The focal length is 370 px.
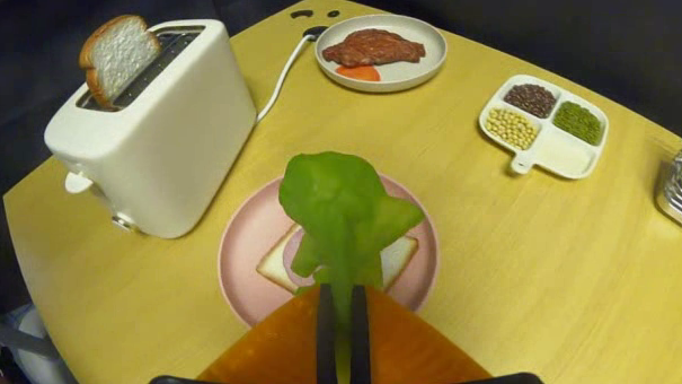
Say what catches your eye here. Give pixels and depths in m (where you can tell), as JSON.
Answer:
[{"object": "round pink plate", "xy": [247, 259], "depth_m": 0.343}, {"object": "light wooden bench", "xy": [541, 280], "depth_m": 0.307}, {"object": "soft leafy greens", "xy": [347, 216]}, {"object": "cream-white toaster", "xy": [157, 140], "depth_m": 0.292}]

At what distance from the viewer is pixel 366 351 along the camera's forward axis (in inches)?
4.02

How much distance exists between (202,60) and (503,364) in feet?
1.389

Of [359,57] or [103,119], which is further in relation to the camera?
[359,57]

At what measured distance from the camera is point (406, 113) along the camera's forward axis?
0.463 metres

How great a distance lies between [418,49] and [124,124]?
434 mm

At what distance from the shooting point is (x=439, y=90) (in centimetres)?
48.1

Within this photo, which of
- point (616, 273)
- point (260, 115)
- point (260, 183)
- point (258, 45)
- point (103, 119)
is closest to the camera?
point (103, 119)

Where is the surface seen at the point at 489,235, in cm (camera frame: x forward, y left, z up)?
(34.7, -14.7, -5.3)

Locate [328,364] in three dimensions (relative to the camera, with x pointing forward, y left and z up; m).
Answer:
(0.095, 0.004, -0.057)

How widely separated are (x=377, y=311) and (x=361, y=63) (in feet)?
1.515

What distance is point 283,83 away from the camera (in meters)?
0.527

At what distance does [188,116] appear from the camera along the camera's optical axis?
32.4 cm

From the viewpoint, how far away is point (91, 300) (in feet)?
1.130

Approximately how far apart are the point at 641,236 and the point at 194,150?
0.490 metres

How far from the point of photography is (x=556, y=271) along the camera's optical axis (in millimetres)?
308

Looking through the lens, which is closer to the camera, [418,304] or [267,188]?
[418,304]

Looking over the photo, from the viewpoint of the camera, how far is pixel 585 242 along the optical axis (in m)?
0.318
